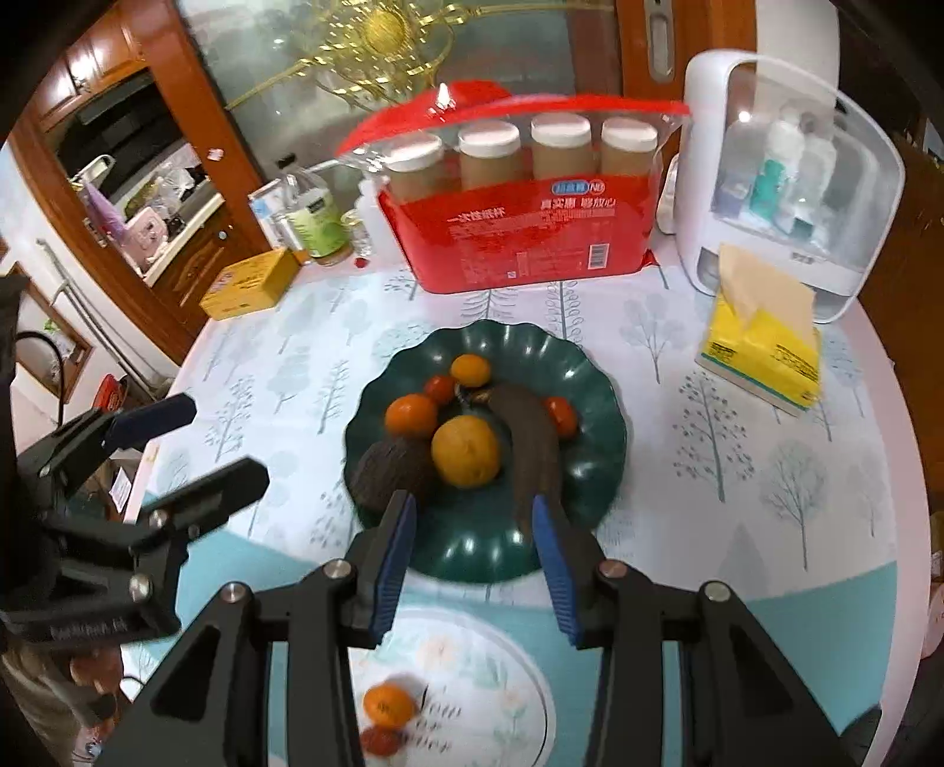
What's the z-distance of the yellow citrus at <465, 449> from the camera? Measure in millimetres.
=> 257 mm
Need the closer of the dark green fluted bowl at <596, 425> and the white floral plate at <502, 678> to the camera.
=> the white floral plate
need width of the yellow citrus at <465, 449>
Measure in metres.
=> 0.052 m
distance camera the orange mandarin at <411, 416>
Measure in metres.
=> 0.298 m
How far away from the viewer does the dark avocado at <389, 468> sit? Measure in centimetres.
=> 25.8 cm
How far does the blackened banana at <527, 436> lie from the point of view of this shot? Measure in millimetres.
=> 254 mm
